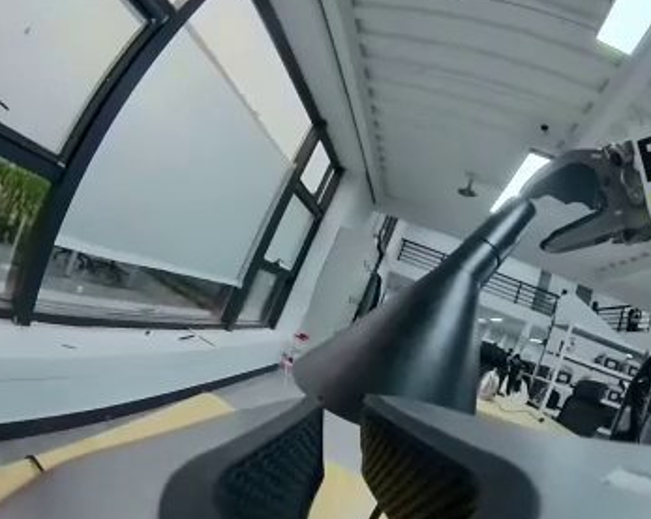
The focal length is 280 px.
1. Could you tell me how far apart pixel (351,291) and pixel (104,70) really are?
2.86 metres
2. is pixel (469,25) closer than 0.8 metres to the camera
no
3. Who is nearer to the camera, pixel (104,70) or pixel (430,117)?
pixel (104,70)
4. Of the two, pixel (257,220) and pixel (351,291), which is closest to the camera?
pixel (257,220)
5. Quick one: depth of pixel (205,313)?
2.28 metres
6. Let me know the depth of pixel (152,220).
1.46 metres
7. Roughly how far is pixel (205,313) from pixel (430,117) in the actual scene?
2.67 metres
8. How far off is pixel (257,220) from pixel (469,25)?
2.14 metres
